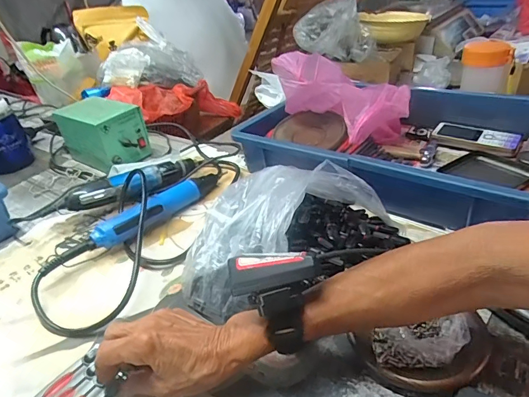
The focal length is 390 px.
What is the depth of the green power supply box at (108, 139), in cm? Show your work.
Endpoints: (64, 145), (142, 117)
True span ~ 15.5 cm
Span in the image = sqrt((142 - 64)**2 + (145 - 117)**2) = 83 px
Depth = focal length * true span / span in the image = 390 * 15.5 / 83 = 72.8 cm
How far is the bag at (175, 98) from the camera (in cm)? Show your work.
Endpoints: (107, 96), (241, 111)
True span ~ 35.7 cm
Span in the image = sqrt((241 - 107)**2 + (111 - 96)**2) = 135 px
Depth = focal length * true span / span in the image = 390 * 35.7 / 135 = 103.1 cm
